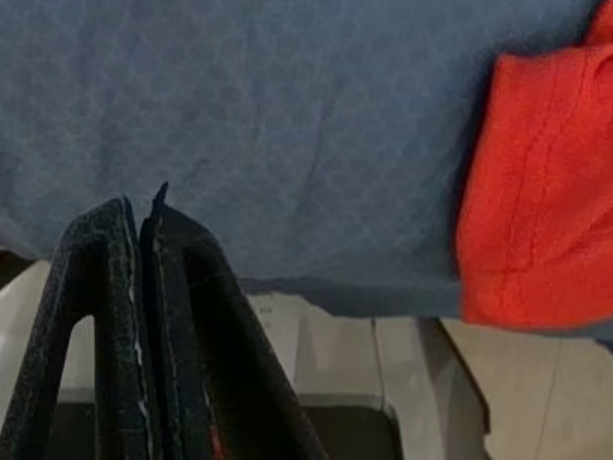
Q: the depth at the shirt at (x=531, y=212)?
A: about 31.1 centimetres
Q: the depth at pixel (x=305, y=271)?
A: about 36.6 centimetres
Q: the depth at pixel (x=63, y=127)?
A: about 26.6 centimetres
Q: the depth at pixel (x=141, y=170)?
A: about 29.3 centimetres
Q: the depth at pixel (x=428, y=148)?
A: about 30.3 centimetres
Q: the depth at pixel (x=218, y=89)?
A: about 26.8 centimetres
